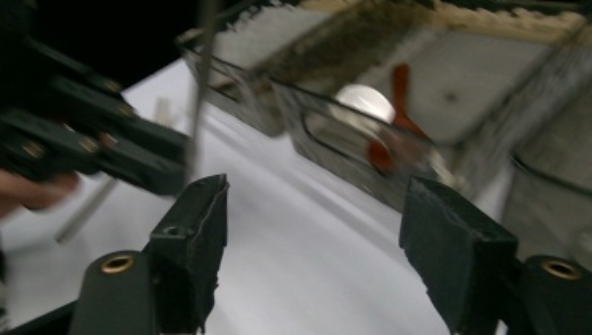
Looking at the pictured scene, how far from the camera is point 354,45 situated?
0.334 m

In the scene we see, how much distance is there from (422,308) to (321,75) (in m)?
0.215

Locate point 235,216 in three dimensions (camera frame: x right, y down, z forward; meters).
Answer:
(-0.048, 0.039, 0.274)

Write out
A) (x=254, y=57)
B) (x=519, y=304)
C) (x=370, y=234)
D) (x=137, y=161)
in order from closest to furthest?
(x=519, y=304) < (x=137, y=161) < (x=370, y=234) < (x=254, y=57)

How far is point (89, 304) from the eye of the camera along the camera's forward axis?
0.052 m

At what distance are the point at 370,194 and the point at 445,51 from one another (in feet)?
0.688

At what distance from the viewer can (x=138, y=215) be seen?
30.5 cm

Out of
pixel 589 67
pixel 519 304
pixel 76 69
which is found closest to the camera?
pixel 519 304

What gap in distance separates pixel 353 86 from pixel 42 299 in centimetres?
31.4

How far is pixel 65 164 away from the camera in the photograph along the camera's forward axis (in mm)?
159

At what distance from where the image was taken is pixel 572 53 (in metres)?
0.223

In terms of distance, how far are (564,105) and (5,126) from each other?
1.168 feet

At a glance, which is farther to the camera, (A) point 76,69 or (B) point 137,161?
(A) point 76,69

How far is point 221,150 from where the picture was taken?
34.3 centimetres

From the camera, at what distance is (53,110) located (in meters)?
0.186

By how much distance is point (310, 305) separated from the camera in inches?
8.12

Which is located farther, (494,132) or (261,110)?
(261,110)

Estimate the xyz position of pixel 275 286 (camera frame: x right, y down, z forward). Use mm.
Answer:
(-13, 77, 221)

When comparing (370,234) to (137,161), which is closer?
(137,161)

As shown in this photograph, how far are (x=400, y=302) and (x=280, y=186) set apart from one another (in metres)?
0.130

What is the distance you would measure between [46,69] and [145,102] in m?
0.297

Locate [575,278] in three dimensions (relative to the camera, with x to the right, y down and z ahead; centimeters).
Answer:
(5.0, 2.0, 6.4)

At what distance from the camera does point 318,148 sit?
0.271 metres
